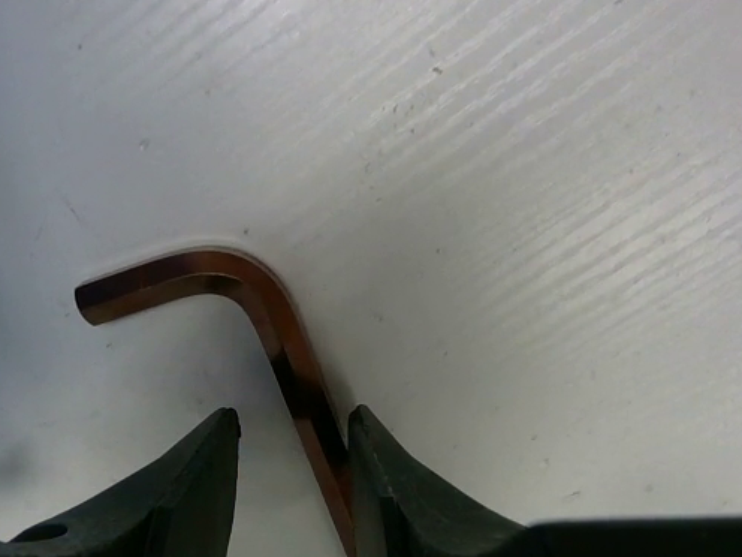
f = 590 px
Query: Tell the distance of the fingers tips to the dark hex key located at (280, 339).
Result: about 0.021 m
